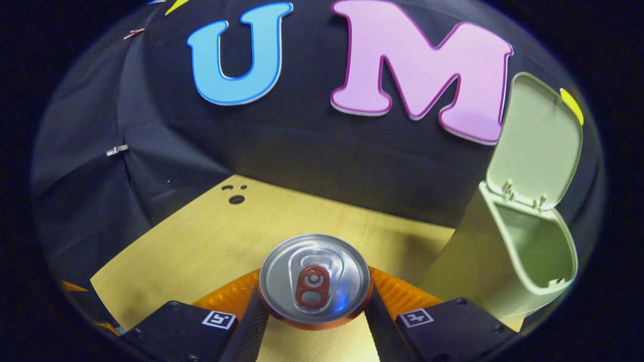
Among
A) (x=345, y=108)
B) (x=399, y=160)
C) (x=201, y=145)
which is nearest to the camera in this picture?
(x=345, y=108)

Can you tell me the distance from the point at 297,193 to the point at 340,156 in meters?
0.265

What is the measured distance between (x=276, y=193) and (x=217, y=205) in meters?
0.210

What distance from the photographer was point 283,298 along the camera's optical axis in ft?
0.237

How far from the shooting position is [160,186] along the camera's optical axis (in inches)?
26.41

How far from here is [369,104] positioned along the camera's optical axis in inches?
13.19

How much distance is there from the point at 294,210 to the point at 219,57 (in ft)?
1.737

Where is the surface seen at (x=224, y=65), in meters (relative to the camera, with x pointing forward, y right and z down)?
(0.343, -0.227, -0.321)

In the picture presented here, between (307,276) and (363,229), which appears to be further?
(363,229)

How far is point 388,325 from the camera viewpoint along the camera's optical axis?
0.194ft

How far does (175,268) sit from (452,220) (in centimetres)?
74.8

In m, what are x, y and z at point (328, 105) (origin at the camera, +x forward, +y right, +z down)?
(0.369, 0.014, -0.174)

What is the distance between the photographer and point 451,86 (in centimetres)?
24.7

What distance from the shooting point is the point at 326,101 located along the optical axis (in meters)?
0.363

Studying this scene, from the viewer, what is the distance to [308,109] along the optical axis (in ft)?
1.282

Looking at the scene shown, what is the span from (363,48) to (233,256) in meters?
0.564

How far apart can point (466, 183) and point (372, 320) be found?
1.375ft

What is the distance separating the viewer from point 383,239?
46.8 cm

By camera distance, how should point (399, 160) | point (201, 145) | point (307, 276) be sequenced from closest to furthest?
point (307, 276) → point (399, 160) → point (201, 145)

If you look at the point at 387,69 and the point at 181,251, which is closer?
the point at 387,69

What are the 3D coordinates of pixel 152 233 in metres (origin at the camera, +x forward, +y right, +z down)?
(0.404, -0.520, 0.178)

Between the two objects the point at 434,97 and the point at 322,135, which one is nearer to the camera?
the point at 434,97

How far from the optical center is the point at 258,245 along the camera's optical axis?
435 millimetres
